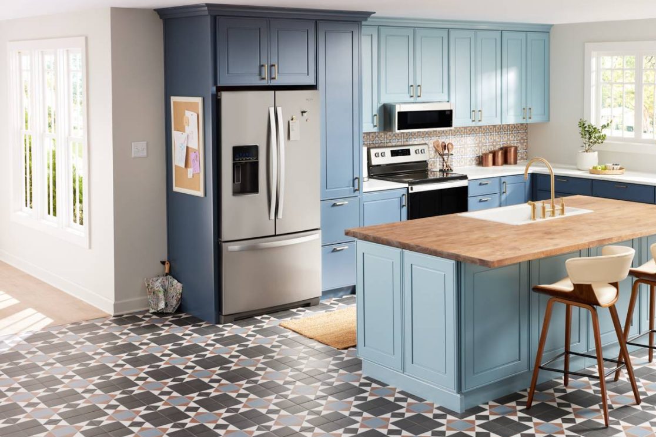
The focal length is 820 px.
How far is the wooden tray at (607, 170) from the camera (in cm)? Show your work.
Endpoints: (589, 170), (624, 171)
Physical span ≈ 33.7 cm
Span in the image = √((624 - 589)² + (171 - 170)²) = 35 px
Depth = focal length × physical span / span in the image = 820 × 33.7 / 35 = 789.5 cm
